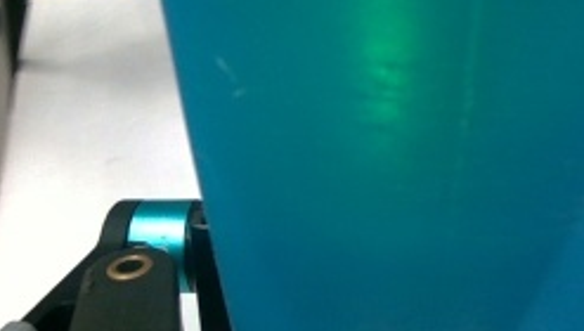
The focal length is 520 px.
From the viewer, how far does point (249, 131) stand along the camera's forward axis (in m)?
0.050

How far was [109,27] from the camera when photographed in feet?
1.445

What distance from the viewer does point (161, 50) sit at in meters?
0.408

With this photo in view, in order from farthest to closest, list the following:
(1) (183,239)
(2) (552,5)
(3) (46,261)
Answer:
(3) (46,261)
(1) (183,239)
(2) (552,5)

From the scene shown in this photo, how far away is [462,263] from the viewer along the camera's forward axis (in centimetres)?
5.2

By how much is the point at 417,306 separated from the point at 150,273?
0.037 metres

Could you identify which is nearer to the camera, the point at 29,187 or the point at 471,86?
the point at 471,86

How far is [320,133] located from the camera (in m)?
0.047

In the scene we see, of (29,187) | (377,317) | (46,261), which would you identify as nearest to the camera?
(377,317)

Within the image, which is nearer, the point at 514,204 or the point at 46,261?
the point at 514,204

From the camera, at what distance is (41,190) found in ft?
0.982

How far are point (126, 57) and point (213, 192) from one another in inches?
14.66

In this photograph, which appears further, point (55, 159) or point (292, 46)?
point (55, 159)

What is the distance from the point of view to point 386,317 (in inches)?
2.29

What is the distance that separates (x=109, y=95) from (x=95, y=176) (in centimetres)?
8.2

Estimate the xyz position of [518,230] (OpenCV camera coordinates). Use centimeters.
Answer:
(2.3, 0.6, 5.0)

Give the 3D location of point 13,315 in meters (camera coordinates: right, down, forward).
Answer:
(-0.124, 0.067, 0.241)

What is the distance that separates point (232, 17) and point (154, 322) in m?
0.038

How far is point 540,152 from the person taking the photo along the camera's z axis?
0.147 ft

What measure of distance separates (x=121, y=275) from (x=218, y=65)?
0.124 feet

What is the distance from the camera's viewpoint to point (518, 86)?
4.1cm

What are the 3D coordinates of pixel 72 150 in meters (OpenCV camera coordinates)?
(-0.133, -0.010, 0.323)
